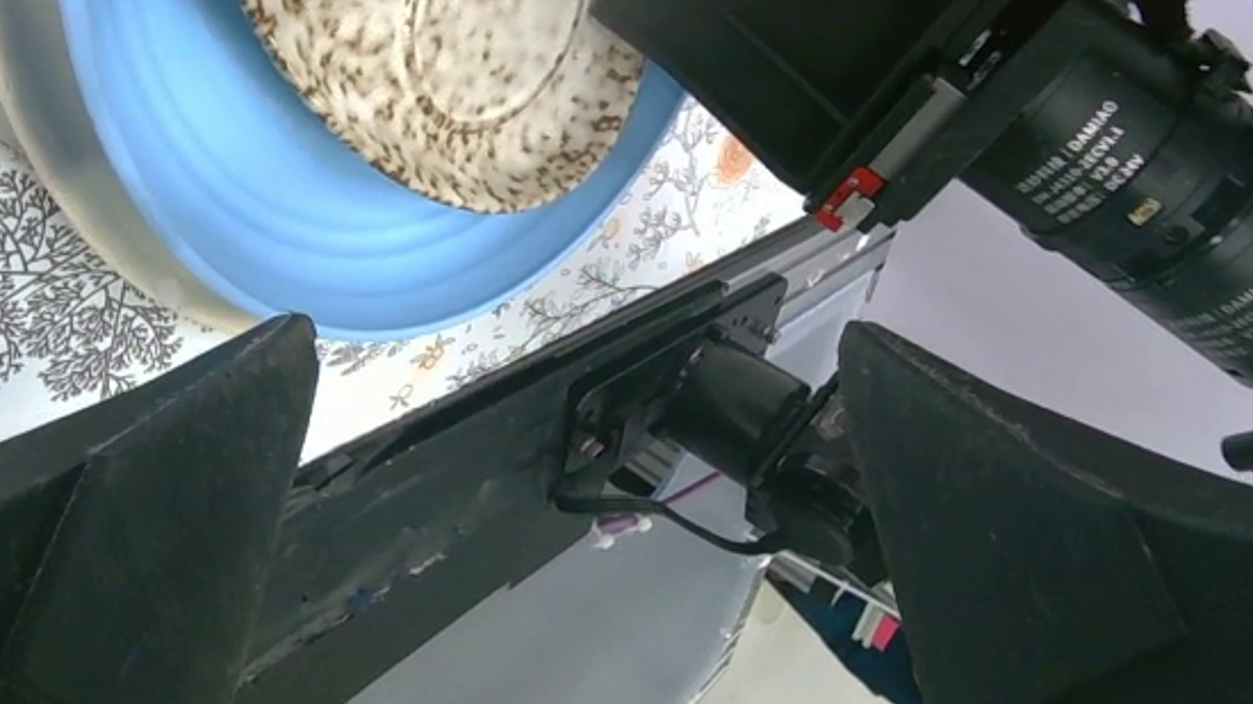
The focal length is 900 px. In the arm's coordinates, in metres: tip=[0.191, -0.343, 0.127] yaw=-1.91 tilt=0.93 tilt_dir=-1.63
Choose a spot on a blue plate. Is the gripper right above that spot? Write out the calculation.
Blue plate: at (260, 201)
Spot straight below the gripper: (249, 161)
Error right in the picture ≈ 0.000 m
Error up in the picture ≈ -0.009 m
Picture right, in the arm's axes = (cos(yaw), sin(yaw)) = (cos(-1.91), sin(-1.91)) = (-0.333, -0.943)
Picture up, in the arm's axes = (-sin(yaw), cos(yaw)) = (0.943, -0.333)
Move = error right × picture right + error up × picture up = 0.000 × (-0.333, -0.943) + (-0.009) × (0.943, -0.333) = (-0.008, 0.003) m
Goal = tip + move = (0.191, -0.343) + (-0.008, 0.003) = (0.183, -0.340) m
Length of the move = √((-0.008)² + 0.003²) = 0.009 m
Lined up (within 0.02 m)? 0.009 < 0.02, so yes
